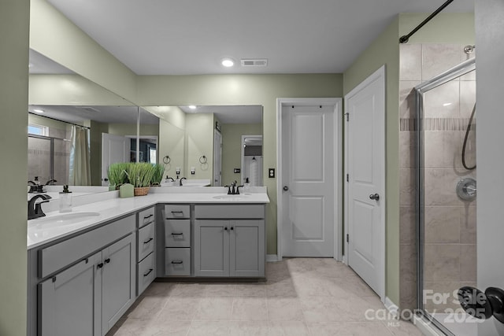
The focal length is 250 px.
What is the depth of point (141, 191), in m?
3.052
